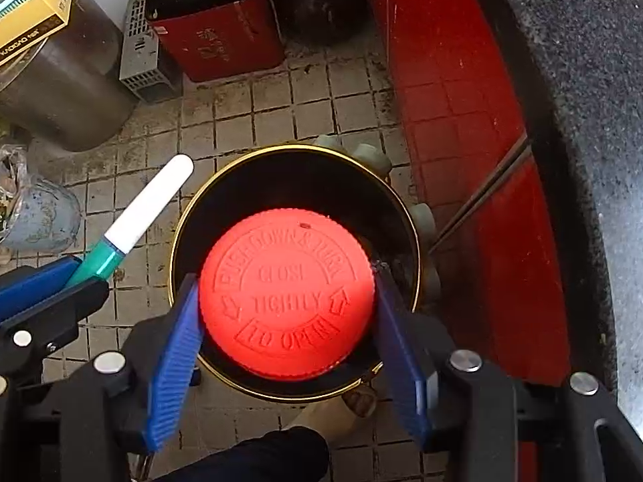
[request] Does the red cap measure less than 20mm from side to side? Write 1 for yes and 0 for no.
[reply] 0
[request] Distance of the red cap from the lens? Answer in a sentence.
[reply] The red cap has a depth from the camera of 104mm.
